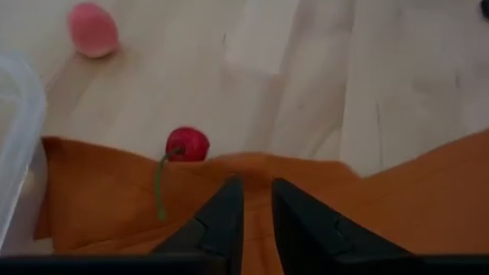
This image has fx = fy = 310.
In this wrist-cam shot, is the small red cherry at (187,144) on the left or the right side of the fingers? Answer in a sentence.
To center on the small red cherry at (187,144), the arm must translate left.
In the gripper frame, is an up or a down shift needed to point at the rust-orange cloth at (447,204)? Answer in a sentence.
To aim directly at the rust-orange cloth at (447,204), the end effector must shift, in its own frame, down.
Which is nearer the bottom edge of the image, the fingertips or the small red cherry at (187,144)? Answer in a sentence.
The fingertips are closer to the bottom edge than the small red cherry at (187,144).
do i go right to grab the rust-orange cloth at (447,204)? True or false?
true
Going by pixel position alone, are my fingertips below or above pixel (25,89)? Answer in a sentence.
In the camera image, the fingertips are below pixel (25,89).
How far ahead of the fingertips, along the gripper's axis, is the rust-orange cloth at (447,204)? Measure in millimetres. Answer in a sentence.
In the gripper's forward direction, the gap from the tips to the rust-orange cloth at (447,204) measures 75 millimetres.
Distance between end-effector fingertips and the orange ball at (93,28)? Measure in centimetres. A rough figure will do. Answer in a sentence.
The gap between the jaw tips and the orange ball at (93,28) is about 15 centimetres.
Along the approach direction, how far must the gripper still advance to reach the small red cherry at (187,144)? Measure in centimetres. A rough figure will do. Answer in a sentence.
Depth-wise, along the approach, the small red cherry at (187,144) lies in front of the fingers by 6 centimetres.
